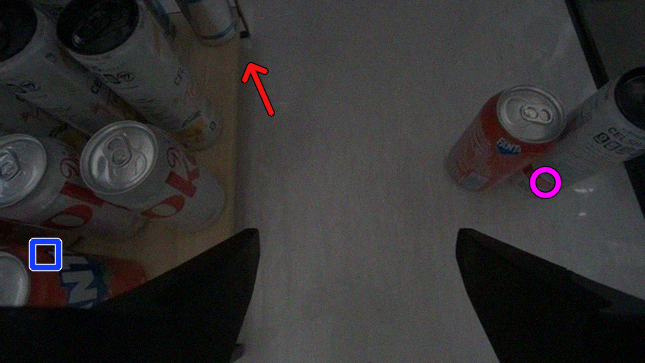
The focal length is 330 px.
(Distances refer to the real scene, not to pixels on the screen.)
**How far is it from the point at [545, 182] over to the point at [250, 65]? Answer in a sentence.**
I get 37.6 centimeters.

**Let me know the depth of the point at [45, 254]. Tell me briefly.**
21.9 centimeters from the camera.

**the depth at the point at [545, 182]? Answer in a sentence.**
The camera is 32.1 centimeters from the point at [545, 182].

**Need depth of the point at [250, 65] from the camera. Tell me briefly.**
Looks like 43.8 centimeters.

